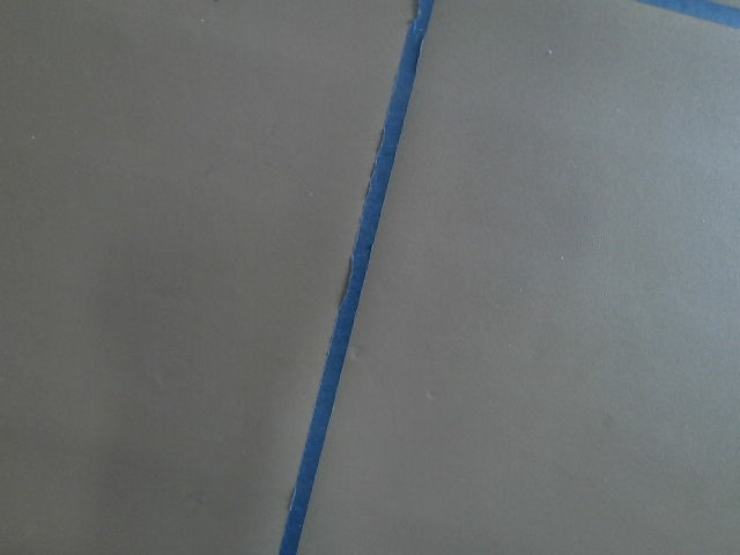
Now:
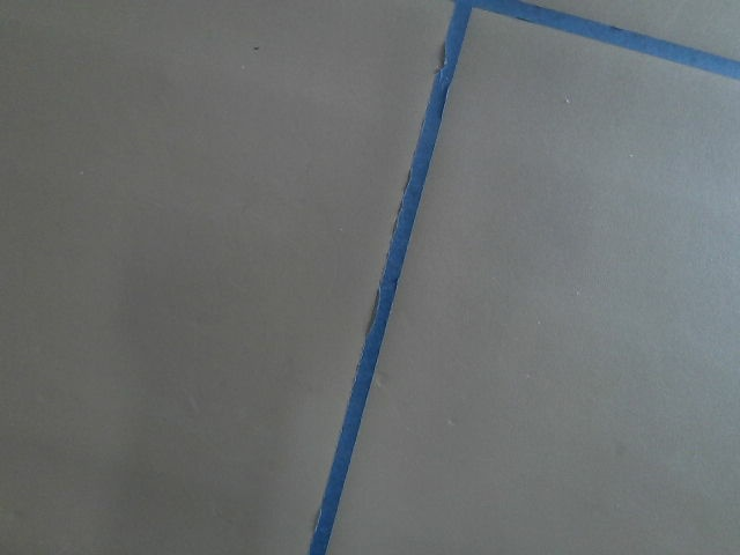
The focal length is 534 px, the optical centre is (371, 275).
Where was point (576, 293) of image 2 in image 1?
[560, 258]
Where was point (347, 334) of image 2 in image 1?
[319, 305]
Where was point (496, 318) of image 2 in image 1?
[476, 286]
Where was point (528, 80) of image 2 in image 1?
[508, 30]
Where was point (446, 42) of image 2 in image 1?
out of view
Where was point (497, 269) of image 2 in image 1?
[477, 234]
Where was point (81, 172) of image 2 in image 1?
[32, 137]
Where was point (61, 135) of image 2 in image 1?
[10, 98]
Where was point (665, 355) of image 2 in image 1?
[654, 322]
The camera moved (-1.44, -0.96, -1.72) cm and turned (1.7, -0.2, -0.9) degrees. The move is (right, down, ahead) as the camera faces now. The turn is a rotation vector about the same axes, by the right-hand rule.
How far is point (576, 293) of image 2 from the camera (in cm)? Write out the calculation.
Match in image 1: (560, 258)
Lens distortion: small
Without the rotation = (560, 258) rotated by (-1.7, 0.2, 0.9) degrees = (562, 277)
Parallax in y = 277 − 293 = -16 px
Pixels from centre = 277 − 275 = 2 px
Depth = (focal length × move down − pixels from centre × move ahead) / parallax = (534 × (-0.96) − 2 × (-1.72)) / (-16) = (-512.64 − (-3.44)) / (-16) = -509.2 / (-16) = 31.8 cm
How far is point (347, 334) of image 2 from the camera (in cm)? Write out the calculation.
Match in image 1: (319, 305)
Lens distortion: small
Without the rotation = (319, 305) rotated by (-1.7, 0.2, 0.9) degrees = (320, 320)
Parallax in x = 320 − 347 = -27 px
Pixels from centre = 320 − 371 = -51 px
Depth = (focal length × move right − pixels from centre × move ahead) / parallax = (534 × (-1.44) − (-51) × (-1.72)) / (-27) = (-768.96 − 87.72) / (-27) = -856.68 / (-27) = 31.7 cm
